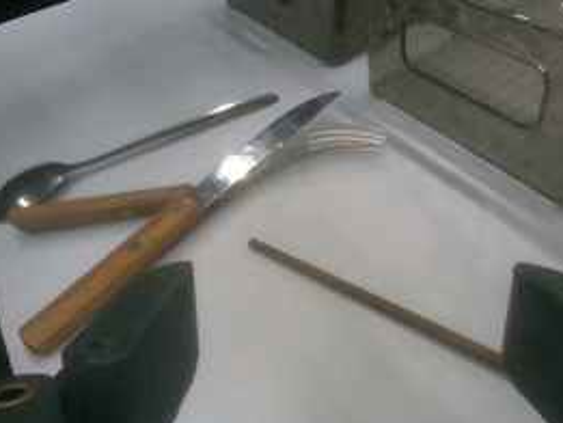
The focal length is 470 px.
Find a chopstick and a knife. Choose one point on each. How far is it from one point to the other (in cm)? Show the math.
Chopstick: pixel (417, 322), depth ~ 19.1 cm
Knife: pixel (61, 318), depth ~ 20.2 cm
Offset across the image ~ 15.1 cm
Depth offset = 20.2 - 19.1 = 1.1 cm
Total distance = sqrt(offset across the image**2 + depth offset**2) = sqrt(15.1**2 + 1.1**2) = 15.1 cm
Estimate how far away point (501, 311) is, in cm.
19.2
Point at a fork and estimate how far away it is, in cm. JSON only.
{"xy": [46, 216], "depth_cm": 24.3}
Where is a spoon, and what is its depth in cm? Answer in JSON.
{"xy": [44, 178], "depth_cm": 26.9}
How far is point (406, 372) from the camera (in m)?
0.18
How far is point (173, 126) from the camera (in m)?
0.29
